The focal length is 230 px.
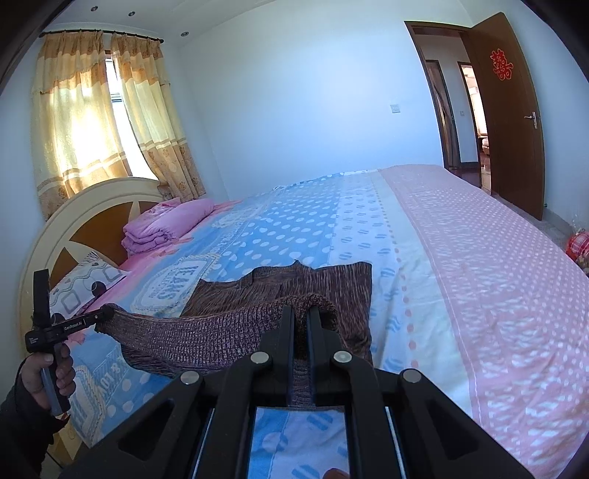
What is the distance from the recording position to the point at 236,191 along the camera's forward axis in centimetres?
255.6

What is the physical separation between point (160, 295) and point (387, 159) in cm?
223.2

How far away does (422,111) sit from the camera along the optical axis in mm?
1664

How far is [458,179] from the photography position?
786 millimetres

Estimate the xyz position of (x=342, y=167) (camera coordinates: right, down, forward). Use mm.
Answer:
(470, -887, 2172)

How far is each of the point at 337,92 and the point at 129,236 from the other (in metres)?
2.162

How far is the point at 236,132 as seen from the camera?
2189 mm

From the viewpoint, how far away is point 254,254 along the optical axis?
0.673 metres

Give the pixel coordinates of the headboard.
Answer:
(92, 217)

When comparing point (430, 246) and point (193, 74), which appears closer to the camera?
point (430, 246)

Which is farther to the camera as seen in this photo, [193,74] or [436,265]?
[193,74]

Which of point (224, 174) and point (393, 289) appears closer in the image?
point (393, 289)

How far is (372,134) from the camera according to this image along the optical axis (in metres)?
1.933

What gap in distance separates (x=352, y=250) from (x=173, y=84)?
2.580m

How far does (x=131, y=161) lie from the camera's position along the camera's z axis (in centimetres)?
124.2

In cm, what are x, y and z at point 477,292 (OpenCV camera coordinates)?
(30.1, 6.4, 28.5)

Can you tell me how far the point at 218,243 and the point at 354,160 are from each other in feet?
5.852

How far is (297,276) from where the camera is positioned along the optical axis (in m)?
0.467
